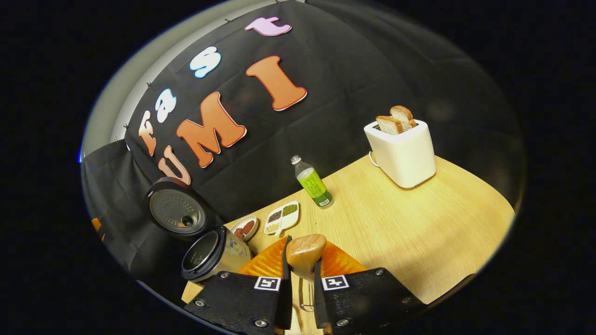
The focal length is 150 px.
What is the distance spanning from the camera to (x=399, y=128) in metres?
0.246

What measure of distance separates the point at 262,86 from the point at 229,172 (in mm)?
495

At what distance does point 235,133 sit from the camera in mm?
613

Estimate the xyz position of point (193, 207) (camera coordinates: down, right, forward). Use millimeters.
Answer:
(125, -327, 361)

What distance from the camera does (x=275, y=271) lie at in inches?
3.06

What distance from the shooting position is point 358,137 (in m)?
0.598

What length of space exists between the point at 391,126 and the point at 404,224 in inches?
9.32

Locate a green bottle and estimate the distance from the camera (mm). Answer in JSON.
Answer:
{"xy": [313, 182], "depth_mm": 420}

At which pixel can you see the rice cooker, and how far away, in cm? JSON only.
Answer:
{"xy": [212, 253], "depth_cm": 25.4}

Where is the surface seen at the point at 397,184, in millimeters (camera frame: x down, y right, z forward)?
(36, 246, 319)

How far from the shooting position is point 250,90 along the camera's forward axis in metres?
0.527

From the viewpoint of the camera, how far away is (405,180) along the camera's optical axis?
0.282 meters

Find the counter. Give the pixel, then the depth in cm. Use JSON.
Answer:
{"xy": [419, 232], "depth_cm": 18.8}

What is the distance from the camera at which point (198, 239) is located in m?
0.375

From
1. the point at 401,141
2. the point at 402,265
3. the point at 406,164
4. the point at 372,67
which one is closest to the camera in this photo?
the point at 402,265

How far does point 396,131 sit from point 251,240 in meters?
0.628

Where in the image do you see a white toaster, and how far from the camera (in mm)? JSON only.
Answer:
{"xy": [400, 150], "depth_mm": 249}

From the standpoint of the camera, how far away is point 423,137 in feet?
0.713

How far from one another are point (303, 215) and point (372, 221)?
25.2 cm

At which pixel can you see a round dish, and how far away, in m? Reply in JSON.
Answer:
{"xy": [244, 228], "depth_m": 0.616}

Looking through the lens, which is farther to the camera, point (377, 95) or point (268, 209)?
point (268, 209)

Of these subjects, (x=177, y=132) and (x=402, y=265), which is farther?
(x=177, y=132)
